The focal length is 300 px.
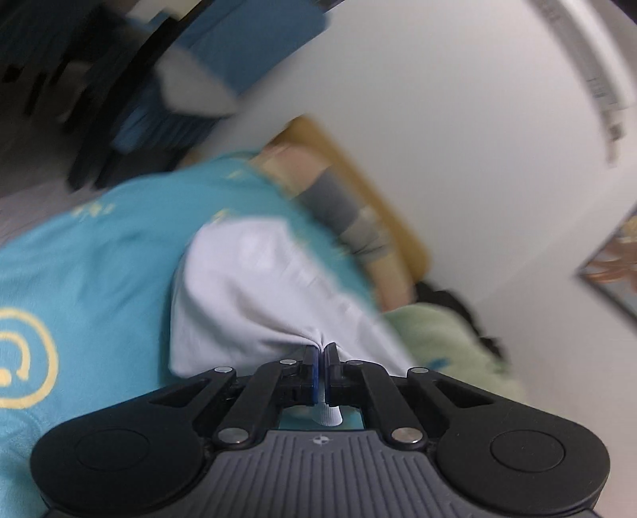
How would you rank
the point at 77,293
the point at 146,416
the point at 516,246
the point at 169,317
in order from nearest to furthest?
the point at 146,416, the point at 77,293, the point at 169,317, the point at 516,246

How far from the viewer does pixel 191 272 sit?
0.749 feet

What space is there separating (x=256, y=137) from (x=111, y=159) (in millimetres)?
627

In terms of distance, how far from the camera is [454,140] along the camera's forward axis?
1.090m

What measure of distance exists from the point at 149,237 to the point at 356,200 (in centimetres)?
68.9

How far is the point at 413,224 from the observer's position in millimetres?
1255

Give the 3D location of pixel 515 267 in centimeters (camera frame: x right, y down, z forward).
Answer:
(99.7, -5.8, 130.2)

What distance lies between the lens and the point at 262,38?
0.795 m

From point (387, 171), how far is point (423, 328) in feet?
2.640

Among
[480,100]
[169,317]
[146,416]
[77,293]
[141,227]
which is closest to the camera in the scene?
[146,416]

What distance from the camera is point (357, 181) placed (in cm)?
108.5

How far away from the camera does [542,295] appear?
1.074 m

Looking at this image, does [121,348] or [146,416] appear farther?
[121,348]

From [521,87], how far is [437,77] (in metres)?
0.449

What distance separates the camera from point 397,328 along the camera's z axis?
616 millimetres

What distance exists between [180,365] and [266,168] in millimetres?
609

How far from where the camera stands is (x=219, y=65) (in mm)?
827

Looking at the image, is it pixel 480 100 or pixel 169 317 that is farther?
pixel 480 100

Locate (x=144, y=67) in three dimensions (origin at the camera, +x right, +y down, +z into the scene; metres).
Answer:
(-0.421, -0.501, 0.477)

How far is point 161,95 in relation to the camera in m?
0.543

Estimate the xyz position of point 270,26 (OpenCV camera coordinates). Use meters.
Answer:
(-0.189, -0.918, 0.780)

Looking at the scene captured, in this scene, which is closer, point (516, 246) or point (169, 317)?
point (169, 317)

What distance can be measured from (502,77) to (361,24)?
674 millimetres
